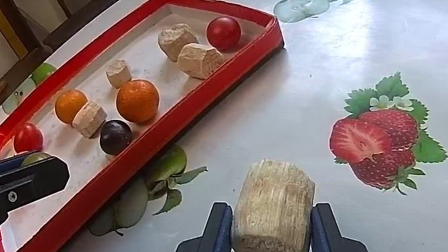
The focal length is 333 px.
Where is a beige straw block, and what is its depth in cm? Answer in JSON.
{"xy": [272, 221], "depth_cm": 10.9}
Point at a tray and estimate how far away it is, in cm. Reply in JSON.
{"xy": [174, 134], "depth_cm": 23.2}
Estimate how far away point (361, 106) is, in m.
0.223
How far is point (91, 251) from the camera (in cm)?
19.4
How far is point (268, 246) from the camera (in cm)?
10.9
